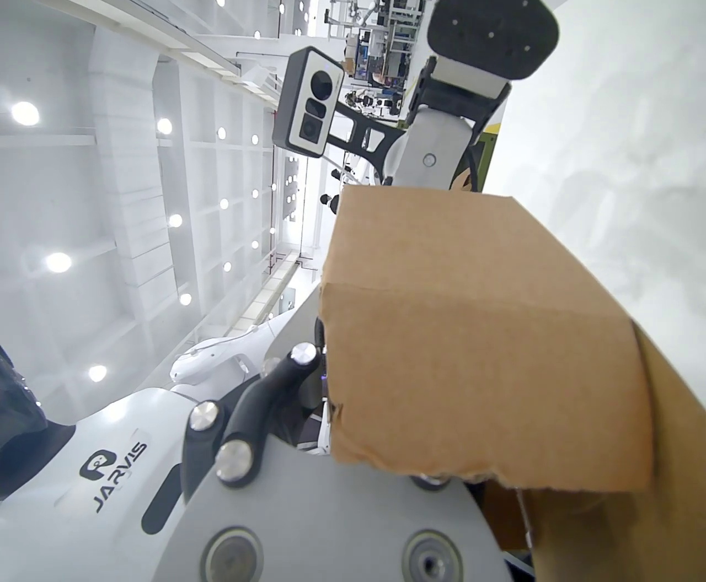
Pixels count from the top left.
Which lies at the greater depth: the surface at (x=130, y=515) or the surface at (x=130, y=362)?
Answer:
the surface at (x=130, y=362)
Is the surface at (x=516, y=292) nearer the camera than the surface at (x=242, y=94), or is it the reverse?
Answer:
the surface at (x=516, y=292)
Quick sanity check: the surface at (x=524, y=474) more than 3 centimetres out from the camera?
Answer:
yes
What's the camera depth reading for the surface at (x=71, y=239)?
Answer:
349 centimetres
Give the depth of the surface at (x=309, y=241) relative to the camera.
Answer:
717 centimetres
